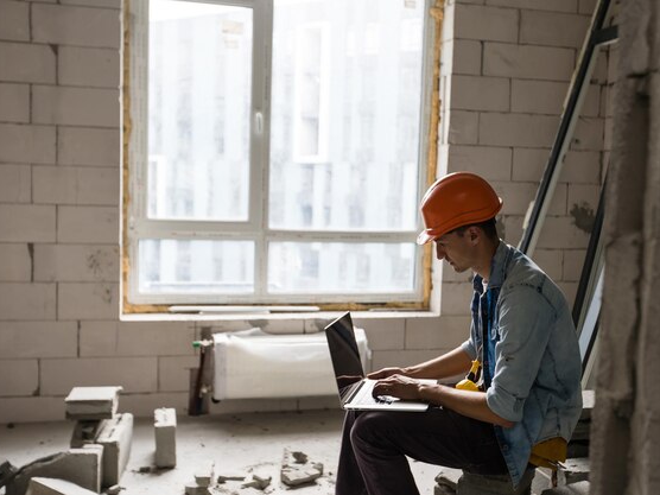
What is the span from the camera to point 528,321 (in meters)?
1.97

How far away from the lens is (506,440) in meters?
2.07

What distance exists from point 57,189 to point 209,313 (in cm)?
105

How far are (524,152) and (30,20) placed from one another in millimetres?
2800

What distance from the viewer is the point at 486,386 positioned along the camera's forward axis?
7.33 ft

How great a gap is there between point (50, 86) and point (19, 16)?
366 mm

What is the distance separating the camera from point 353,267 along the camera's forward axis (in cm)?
438

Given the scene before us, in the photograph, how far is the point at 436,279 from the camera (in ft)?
14.3

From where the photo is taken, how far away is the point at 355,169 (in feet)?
14.1

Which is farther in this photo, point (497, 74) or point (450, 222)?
point (497, 74)

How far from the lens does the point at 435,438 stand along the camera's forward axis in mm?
2117

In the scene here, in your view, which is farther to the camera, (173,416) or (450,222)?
(173,416)

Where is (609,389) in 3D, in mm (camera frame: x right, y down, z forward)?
(419, 214, 1079)

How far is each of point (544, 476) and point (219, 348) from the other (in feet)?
5.89

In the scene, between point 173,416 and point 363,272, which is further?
point 363,272

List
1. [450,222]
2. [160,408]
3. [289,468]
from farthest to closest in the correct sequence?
[160,408] → [289,468] → [450,222]

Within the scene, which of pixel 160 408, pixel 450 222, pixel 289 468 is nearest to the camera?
pixel 450 222

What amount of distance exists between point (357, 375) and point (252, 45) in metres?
2.30

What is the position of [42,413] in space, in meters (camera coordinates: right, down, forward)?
(-1.52, 0.88, 3.83)

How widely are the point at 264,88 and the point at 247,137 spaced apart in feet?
0.95

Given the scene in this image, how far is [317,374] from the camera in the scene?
3.94 m

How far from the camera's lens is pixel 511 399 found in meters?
1.95

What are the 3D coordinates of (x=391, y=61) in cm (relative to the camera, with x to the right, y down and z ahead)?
(36, -110, 427)
